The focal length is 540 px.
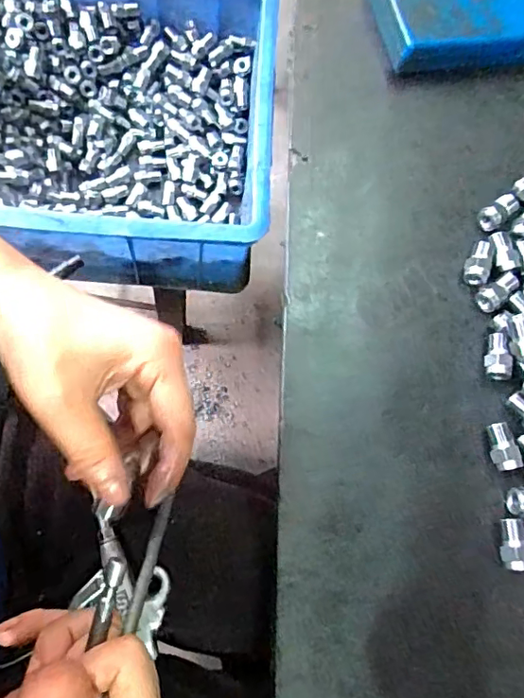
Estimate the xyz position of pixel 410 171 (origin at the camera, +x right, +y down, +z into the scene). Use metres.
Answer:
(0.111, -0.132, 0.399)

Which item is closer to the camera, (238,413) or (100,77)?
(100,77)

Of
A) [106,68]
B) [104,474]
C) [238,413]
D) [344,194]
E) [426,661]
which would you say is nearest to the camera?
[104,474]

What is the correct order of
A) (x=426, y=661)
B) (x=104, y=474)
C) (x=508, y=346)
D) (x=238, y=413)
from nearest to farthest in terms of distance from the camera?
(x=104, y=474), (x=426, y=661), (x=508, y=346), (x=238, y=413)

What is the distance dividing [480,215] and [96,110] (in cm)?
43.1

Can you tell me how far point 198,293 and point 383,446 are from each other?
671 millimetres

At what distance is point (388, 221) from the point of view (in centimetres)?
38.4

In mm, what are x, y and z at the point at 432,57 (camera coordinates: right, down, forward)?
(129, -221, 407)

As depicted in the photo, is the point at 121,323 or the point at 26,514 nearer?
the point at 121,323

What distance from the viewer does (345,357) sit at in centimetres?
35.0

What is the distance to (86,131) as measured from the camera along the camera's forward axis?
22.92 inches

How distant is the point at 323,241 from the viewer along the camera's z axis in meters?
0.374

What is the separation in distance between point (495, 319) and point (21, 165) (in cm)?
46.1

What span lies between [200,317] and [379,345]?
0.634m

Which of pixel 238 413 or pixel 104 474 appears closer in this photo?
pixel 104 474

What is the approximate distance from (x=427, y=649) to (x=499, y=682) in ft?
0.145

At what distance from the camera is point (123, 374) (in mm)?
242

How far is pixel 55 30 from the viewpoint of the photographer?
0.557 metres

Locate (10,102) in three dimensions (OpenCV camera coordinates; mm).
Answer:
(-260, -255, 556)

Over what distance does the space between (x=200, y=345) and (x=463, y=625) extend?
69.7cm

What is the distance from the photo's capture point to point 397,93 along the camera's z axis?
1.370ft

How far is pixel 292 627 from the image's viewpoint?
298mm

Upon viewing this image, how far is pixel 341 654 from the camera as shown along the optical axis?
0.296 meters
